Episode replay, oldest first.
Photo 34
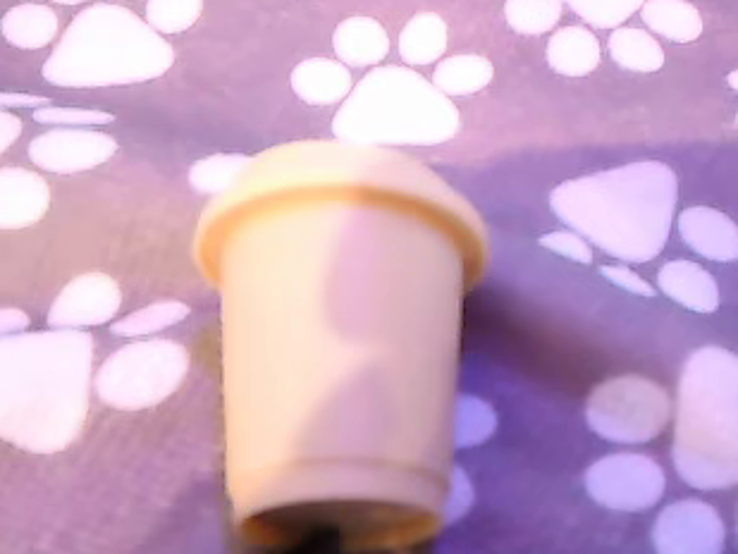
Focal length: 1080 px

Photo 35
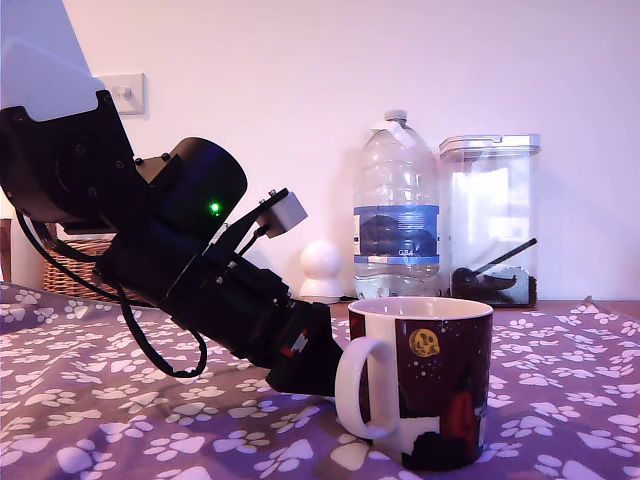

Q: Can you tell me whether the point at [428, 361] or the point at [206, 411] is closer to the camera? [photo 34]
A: point at [428, 361]
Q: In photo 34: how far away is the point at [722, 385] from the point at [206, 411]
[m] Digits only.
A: 0.069
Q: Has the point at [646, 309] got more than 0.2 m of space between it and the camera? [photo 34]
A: no
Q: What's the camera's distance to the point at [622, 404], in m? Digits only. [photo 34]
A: 0.143
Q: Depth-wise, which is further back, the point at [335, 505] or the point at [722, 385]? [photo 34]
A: point at [722, 385]
